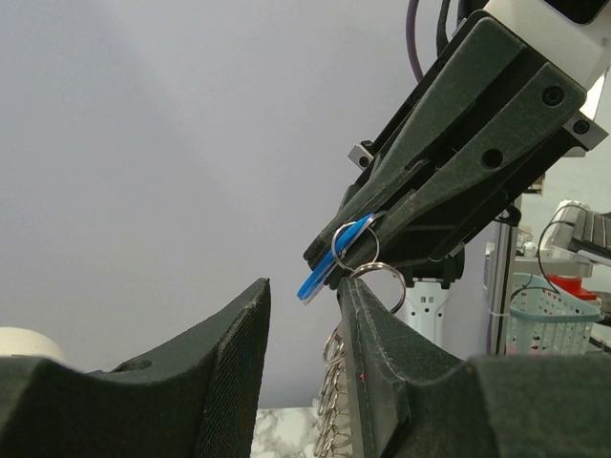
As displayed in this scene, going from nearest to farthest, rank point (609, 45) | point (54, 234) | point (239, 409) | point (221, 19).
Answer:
1. point (239, 409)
2. point (609, 45)
3. point (221, 19)
4. point (54, 234)

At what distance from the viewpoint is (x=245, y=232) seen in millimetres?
787

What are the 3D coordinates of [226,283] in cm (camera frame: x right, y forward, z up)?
(-15.1, 80.5, -10.6)

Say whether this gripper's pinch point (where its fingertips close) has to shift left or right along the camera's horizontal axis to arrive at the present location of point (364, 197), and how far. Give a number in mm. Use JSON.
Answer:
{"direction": "right", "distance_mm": 23}

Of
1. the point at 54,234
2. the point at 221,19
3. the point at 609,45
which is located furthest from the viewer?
the point at 54,234

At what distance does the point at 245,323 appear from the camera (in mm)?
100

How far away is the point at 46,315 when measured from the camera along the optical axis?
2.617ft

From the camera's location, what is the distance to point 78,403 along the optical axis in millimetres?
39

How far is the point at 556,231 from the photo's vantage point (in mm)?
700

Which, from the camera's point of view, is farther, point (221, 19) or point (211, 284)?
point (211, 284)

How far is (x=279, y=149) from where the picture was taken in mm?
760

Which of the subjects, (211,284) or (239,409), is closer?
(239,409)

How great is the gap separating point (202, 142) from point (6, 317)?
49.8 centimetres

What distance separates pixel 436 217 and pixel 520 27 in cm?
8.6

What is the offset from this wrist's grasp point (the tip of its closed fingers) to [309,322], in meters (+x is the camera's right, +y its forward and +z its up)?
(0.009, 0.684, -0.170)

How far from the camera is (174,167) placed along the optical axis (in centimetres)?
75.6

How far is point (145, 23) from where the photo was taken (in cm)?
70.6

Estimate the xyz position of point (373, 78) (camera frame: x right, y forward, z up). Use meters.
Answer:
(0.124, 0.746, 0.272)

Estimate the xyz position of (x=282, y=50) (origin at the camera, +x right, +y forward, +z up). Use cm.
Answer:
(-4.0, 72.7, 31.3)

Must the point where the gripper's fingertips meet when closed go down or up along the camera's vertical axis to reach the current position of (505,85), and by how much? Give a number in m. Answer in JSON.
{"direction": "up", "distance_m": 0.080}

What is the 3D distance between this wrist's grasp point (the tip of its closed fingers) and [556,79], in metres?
0.124

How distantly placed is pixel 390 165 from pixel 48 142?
0.756 m

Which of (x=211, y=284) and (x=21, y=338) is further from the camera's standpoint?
(x=211, y=284)

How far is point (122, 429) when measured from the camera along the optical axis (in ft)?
0.155

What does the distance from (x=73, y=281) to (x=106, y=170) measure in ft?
0.726

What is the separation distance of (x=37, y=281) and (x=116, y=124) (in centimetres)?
32.9

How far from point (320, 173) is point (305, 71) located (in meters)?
0.182
